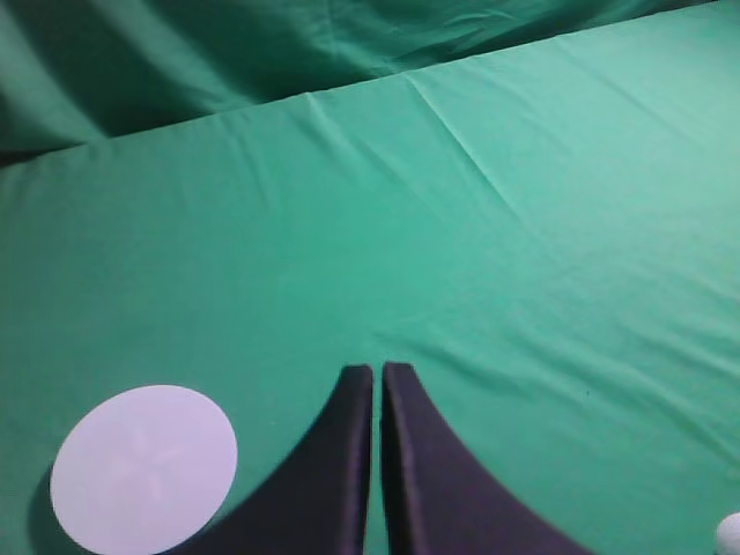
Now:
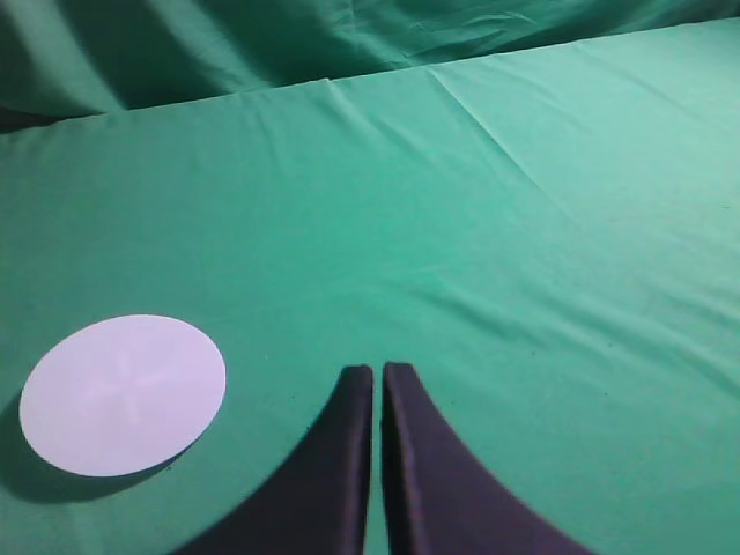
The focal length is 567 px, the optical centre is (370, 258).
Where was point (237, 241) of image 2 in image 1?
[233, 292]
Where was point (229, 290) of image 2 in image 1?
[230, 349]
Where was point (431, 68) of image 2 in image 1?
[411, 76]
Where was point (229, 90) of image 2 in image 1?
[210, 110]
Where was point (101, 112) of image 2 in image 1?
[82, 142]
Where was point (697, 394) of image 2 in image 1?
[665, 442]
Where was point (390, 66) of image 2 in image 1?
[371, 73]
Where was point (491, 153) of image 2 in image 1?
[473, 178]
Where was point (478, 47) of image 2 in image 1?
[457, 47]
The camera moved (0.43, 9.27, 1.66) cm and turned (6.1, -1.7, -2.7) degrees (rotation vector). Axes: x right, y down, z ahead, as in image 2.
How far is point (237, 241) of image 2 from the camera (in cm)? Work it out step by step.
In image 1: (233, 292)
Lens distortion: small
With the camera's turn undone = (233, 292) rotated by (-6.1, 1.7, 2.7) degrees = (246, 347)
Disparity in y = 347 - 241 = 106 px
Pixels from centre = 347 - 258 = 89 px
Depth = (focal length × move down - pixels from centre × move ahead) / disparity = (567 × 9.27 - 89 × 1.66) / 106 = (5256.09 - 147.74) / 106 = 5108.35 / 106 = 48.2 cm
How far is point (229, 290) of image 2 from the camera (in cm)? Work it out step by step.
In image 1: (230, 349)
Lens distortion: small
With the camera's turn undone = (230, 349) rotated by (-6.1, 1.7, 2.7) degrees = (239, 405)
Disparity in y = 405 - 290 = 115 px
Pixels from centre = 405 - 258 = 147 px
Depth = (focal length × move down - pixels from centre × move ahead) / disparity = (567 × 9.27 - 147 × 1.66) / 115 = (5256.09 - 244.02) / 115 = 5012.07 / 115 = 43.6 cm
